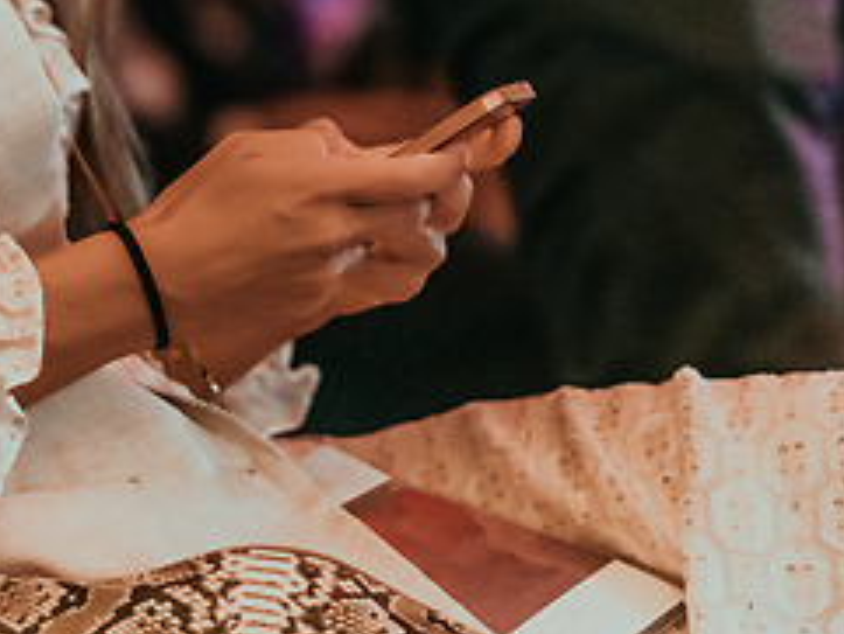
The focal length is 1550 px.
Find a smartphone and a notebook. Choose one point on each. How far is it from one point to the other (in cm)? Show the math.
Smartphone: at (471, 117), depth ≈ 70.0 cm
Notebook: at (509, 572), depth ≈ 75.4 cm
Offset across the image ≈ 21.6 cm
Depth offset = 75.4 − 70.0 = 5.4 cm
Straight-line distance = √(offset across the image² + depth offset²) = √(21.6² + 5.4²) = 22.3 cm
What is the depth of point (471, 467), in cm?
82.0
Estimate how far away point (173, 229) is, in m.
0.697
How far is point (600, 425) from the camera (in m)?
0.794
